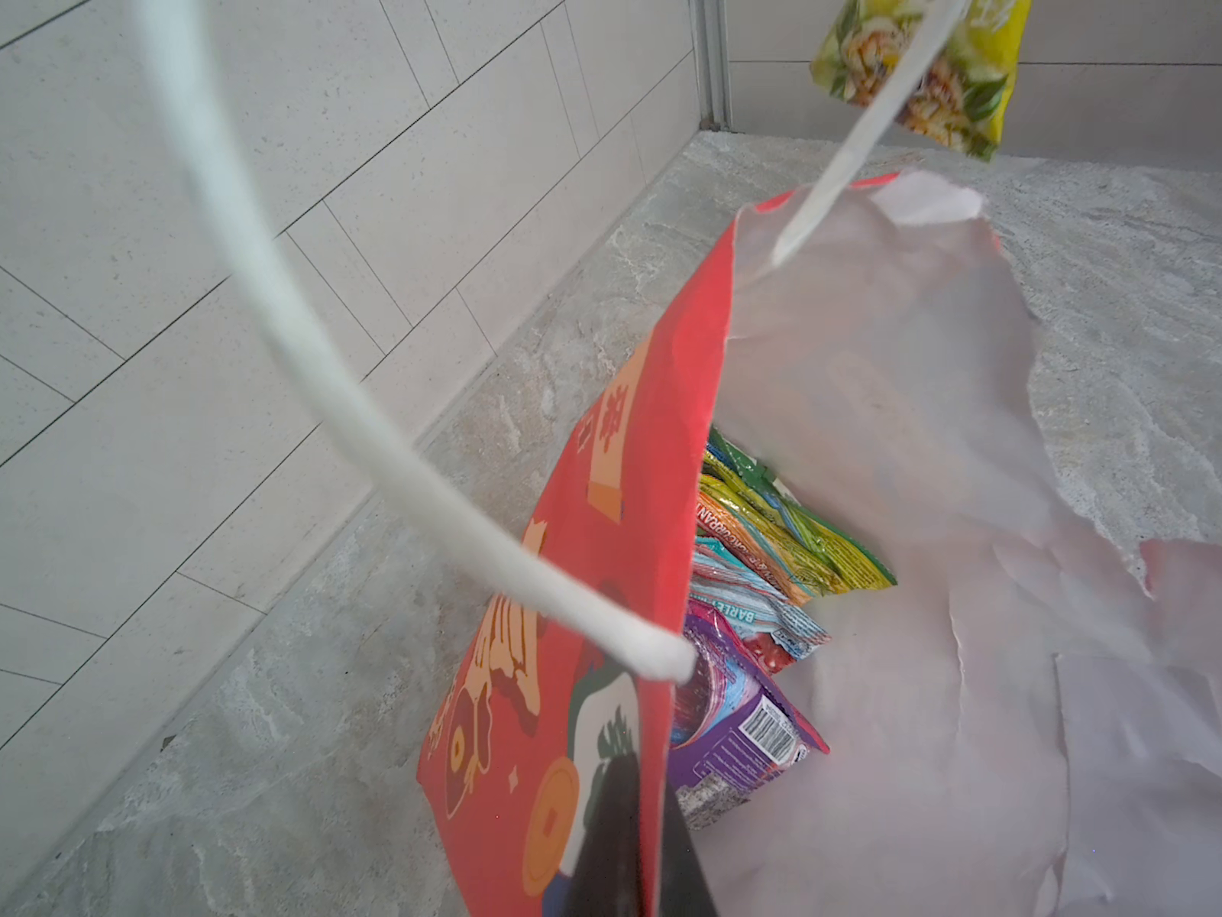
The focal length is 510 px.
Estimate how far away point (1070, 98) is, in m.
0.541
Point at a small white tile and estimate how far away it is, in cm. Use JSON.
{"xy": [75, 746], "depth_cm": 39.2}
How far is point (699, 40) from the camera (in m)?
0.684
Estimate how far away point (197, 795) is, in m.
0.381
